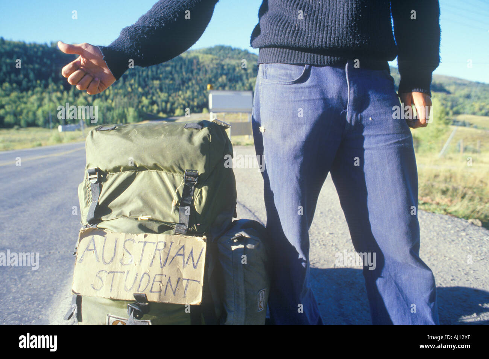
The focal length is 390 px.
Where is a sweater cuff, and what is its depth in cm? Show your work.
Pixel: (115, 61)
Edges: (103, 46), (123, 73)
Apparent size = √((123 − 103)² + (73 − 46)²) = 34 px
True size ≈ 8.6 cm
Depth = focal length × true size ÷ apparent size = 390 × 8.6 ÷ 34 = 98.6 cm
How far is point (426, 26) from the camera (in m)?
1.01
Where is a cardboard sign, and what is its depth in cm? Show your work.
Pixel: (139, 266)
Edges: (76, 262), (203, 271)
Apparent size = √((203 − 76)² + (271 − 262)²) = 127 px
True size ≈ 32.3 cm
Depth = focal length × true size ÷ apparent size = 390 × 32.3 ÷ 127 = 99.2 cm
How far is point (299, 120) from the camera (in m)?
0.97
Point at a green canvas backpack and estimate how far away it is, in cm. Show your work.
Pixel: (156, 200)
Edges: (131, 322), (173, 122)
Apparent size = √((173 − 131)² + (322 − 122)²) = 204 px
True size ≈ 55.5 cm
Depth = focal length × true size ÷ apparent size = 390 × 55.5 ÷ 204 = 106.1 cm
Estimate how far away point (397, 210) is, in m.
0.97
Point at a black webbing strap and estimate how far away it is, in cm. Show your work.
Pixel: (186, 201)
Edges: (180, 233), (192, 169)
Apparent size = √((192 − 180)² + (233 − 169)²) = 65 px
True size ≈ 17.2 cm
Depth = focal length × true size ÷ apparent size = 390 × 17.2 ÷ 65 = 103.2 cm
